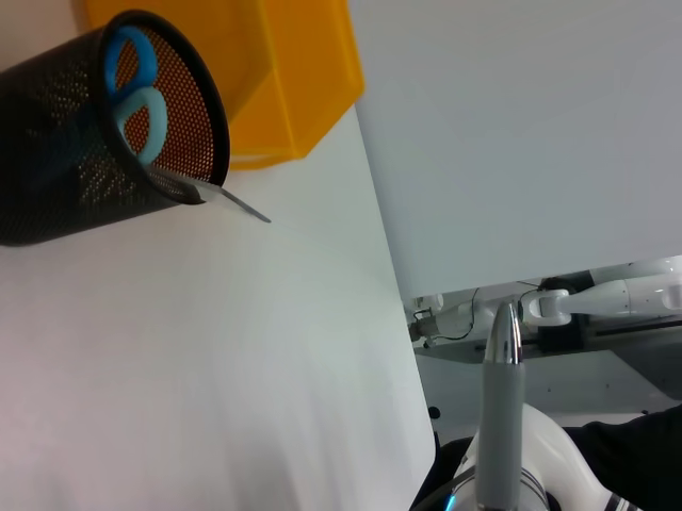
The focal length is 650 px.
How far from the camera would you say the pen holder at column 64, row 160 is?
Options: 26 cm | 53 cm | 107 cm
26 cm
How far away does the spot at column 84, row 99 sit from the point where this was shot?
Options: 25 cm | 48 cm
25 cm
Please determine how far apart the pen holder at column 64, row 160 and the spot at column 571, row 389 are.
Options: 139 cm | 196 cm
196 cm
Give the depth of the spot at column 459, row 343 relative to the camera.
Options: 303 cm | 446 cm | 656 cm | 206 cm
206 cm
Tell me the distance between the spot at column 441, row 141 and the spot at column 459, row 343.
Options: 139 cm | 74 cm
139 cm
